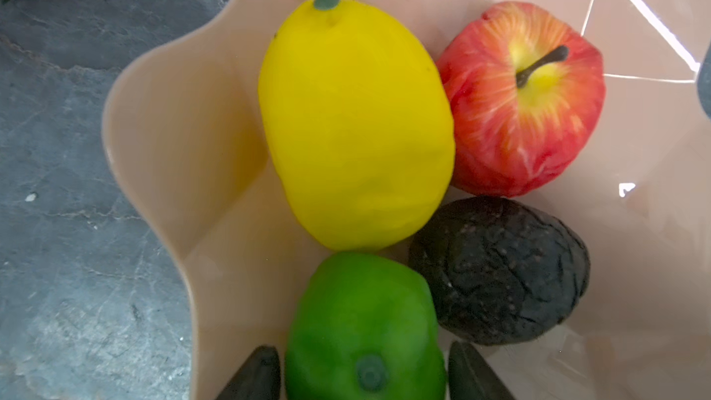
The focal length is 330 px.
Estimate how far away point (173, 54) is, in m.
0.09
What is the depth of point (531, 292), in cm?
11.5
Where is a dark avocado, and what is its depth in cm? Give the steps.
Location: (503, 264)
Edge pixels: (412, 241), (577, 302)
Apparent span = √((577 - 412)² + (302 - 241)²) = 176 px
Actual span ≈ 6.3 cm
Distance from the camera = focal length · actual span / apparent span = 330 · 6.3 / 176 = 11.8 cm
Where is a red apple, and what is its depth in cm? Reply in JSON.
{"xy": [520, 68], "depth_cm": 11.3}
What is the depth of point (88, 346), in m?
0.13
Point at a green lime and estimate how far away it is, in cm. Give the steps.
Location: (365, 372)
Edge pixels: (288, 344), (445, 374)
Apparent span = √((445 - 288)² + (374 - 344)²) = 160 px
Actual span ≈ 4.0 cm
Distance from the camera = focal length · actual span / apparent span = 330 · 4.0 / 160 = 8.2 cm
